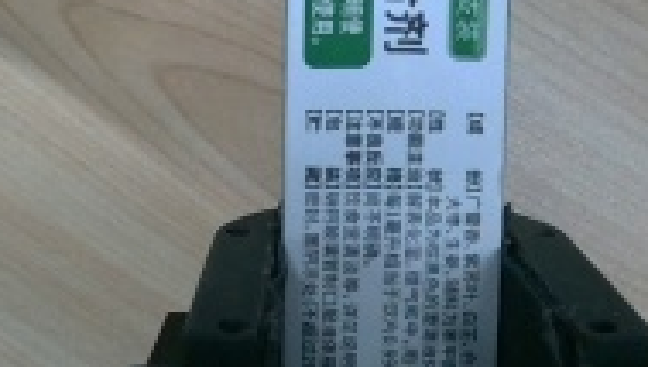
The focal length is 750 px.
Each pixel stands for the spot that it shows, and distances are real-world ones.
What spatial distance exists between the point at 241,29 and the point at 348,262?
105 millimetres

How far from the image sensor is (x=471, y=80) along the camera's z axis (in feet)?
0.308

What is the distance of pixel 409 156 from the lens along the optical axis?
0.094m

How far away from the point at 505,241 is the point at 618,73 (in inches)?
4.20

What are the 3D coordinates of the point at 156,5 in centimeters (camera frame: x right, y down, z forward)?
(-4.1, -4.4, 18.5)

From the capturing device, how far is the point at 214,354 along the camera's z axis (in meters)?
0.074

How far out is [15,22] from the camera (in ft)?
0.607

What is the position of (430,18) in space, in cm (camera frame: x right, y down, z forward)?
(1.3, -2.0, 9.4)

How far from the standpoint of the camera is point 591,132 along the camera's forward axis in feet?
0.605

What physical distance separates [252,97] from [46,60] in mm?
52

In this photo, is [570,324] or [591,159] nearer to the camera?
[570,324]

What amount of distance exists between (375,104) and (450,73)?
10 mm

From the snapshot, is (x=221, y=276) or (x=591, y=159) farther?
(x=591, y=159)

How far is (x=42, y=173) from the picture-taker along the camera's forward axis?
185 mm

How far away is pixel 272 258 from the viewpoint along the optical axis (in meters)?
0.091

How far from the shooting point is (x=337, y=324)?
9.4 centimetres

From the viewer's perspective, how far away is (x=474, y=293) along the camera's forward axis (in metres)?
0.094

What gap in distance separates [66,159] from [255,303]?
121 mm

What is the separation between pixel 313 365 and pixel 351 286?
0.037ft

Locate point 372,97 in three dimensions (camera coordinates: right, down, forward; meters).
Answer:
(0.006, -0.011, 0.095)

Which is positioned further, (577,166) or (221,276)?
(577,166)
